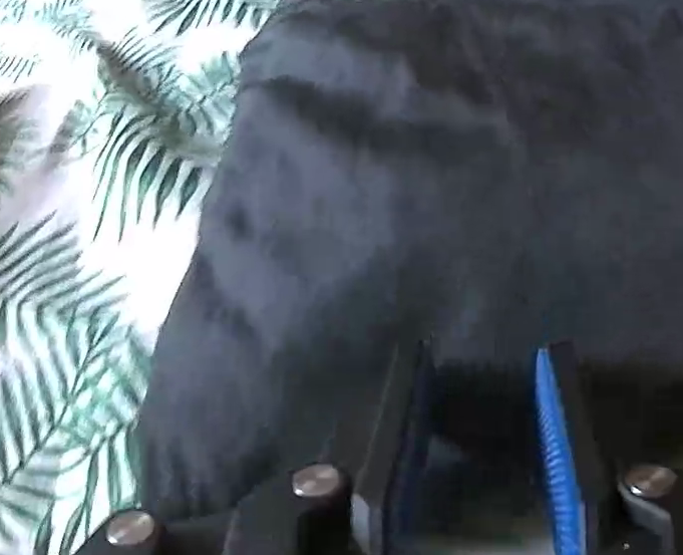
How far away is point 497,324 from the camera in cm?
13.6

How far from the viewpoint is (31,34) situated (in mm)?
435

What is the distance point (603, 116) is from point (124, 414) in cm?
18.6

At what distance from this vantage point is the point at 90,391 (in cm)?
20.4

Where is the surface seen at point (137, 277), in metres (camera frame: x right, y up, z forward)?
(-0.082, -0.002, 0.237)

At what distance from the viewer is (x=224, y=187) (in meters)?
0.18

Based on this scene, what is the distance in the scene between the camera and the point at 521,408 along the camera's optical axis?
13.4 cm

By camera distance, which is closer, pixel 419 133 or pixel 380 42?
pixel 419 133

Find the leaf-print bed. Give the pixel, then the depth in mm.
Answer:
(23, 261), 254 mm

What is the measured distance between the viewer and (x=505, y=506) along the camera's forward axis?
0.15 m

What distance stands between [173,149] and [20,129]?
4.88 inches

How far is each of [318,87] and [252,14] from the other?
0.723 ft

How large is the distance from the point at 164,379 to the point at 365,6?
0.20m

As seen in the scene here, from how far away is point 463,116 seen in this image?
0.18 meters

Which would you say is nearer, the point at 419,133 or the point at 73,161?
the point at 419,133

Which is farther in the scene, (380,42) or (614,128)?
(380,42)

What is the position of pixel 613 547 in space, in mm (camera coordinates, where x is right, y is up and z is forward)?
(32, -36, 68)

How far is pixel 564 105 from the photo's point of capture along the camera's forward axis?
188 millimetres
